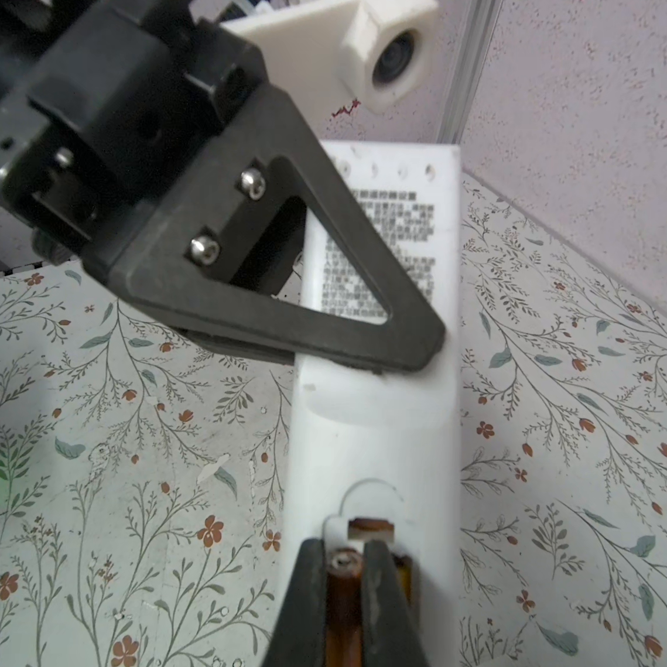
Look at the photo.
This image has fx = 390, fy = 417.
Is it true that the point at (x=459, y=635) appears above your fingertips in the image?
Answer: no
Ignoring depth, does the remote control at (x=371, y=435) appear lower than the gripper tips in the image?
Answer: no
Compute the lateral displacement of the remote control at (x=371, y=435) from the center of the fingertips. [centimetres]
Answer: 0.8 centimetres to the right
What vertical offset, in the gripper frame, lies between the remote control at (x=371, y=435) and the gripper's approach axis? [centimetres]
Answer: 1.9 centimetres up
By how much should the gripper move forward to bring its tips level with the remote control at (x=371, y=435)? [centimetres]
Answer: 2.1 centimetres
